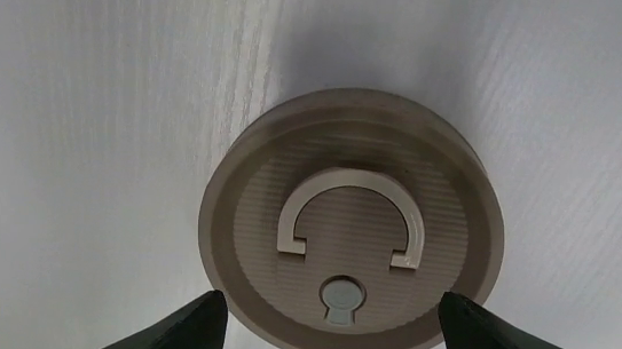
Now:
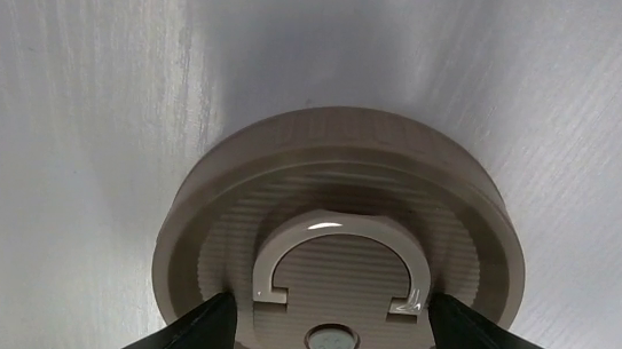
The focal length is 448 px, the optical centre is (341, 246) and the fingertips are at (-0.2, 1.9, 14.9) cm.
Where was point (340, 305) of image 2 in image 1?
[350, 256]
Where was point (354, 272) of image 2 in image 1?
[361, 223]
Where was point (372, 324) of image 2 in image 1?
[377, 277]
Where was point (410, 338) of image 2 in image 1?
[410, 292]
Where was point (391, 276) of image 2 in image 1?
[392, 228]
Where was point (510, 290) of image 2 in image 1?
[493, 245]
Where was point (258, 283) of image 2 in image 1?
[282, 232]
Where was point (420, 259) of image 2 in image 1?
[416, 212]
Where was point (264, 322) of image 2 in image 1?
[285, 272]
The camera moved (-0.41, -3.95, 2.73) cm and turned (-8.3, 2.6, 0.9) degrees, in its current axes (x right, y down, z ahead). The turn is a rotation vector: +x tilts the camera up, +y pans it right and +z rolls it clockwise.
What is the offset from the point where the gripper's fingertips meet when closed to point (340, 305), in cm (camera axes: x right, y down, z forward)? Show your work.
Same point in image 1: (350, 256)
Lens distortion: small
Corrected for the turn = (350, 256) rotated by (8.3, -2.6, -0.9) degrees = (329, 191)
Parallax in y = 191 - 305 = -114 px
Pixels from centre = 191 - 246 = -55 px
Depth = (focal length · move down - pixels from centre · move ahead) / parallax = (448 · (-3.95) - (-55) · 2.73) / (-114) = (-1769.6 - (-150.15)) / (-114) = -1619.45 / (-114) = 14.2 cm
Right of the camera = (x - centre x) · depth / focal length = (340 - 341) · 14.2 / 448 = 0.0 cm
Down from the camera = (y - centre y) · depth / focal length = (305 - 246) · 14.2 / 448 = 1.9 cm
From the fingertips = (right, down, depth) - fingertips = (0.0, 1.9, 14.2) - (-0.2, 1.9, 14.9) = (0.2, 0.0, -0.7) cm
Between the fingers? yes
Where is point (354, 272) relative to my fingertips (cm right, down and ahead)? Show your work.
Same point in image 1: (361, 223)
Lens distortion: small
Corrected for the turn = (361, 223) rotated by (8.3, -2.6, -0.9) degrees = (340, 157)
Parallax in y = 157 - 272 = -115 px
Pixels from centre = 157 - 246 = -89 px
Depth = (focal length · move down - pixels from centre · move ahead) / parallax = (448 · (-3.95) - (-89) · 2.73) / (-115) = (-1769.6 - (-242.97)) / (-115) = -1526.63 / (-115) = 13.3 cm
Right of the camera = (x - centre x) · depth / focal length = (354 - 341) · 13.3 / 448 = 0.4 cm
Down from the camera = (y - centre y) · depth / focal length = (272 - 246) · 13.3 / 448 = 0.8 cm
From the fingertips = (right, down, depth) - fingertips = (0.4, 0.8, 13.3) - (-0.2, 1.9, 14.9) = (0.6, -1.1, -1.6) cm
Between the fingers? no
